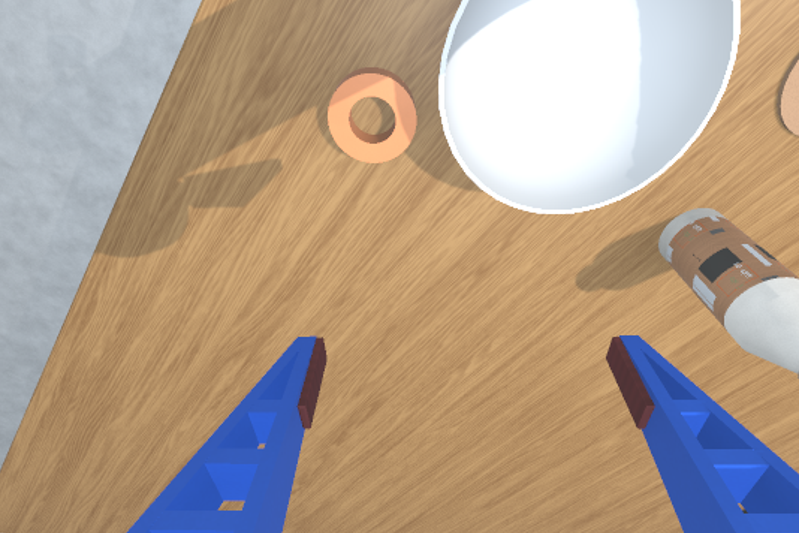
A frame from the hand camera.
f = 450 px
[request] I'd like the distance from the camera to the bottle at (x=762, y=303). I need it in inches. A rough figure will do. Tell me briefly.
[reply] Looks like 11 in.
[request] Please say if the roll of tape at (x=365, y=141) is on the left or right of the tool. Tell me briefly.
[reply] My answer: left.
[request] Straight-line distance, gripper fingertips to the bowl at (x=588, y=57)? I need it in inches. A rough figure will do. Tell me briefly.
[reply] Looks like 11 in.
